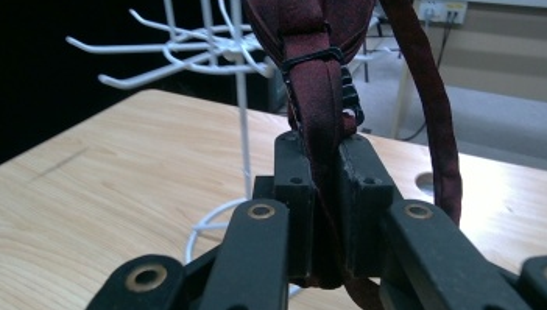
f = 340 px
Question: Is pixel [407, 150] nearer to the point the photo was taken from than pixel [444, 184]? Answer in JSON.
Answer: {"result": false}

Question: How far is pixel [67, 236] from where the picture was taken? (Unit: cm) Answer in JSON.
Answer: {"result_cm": 37.2}

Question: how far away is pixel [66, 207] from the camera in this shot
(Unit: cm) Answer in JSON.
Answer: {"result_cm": 40.9}

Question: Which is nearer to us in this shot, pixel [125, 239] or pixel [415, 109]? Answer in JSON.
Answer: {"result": "pixel [125, 239]"}

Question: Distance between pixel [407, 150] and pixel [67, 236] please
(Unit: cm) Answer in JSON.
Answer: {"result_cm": 43.0}

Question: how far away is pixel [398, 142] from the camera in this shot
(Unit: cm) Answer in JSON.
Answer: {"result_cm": 48.7}

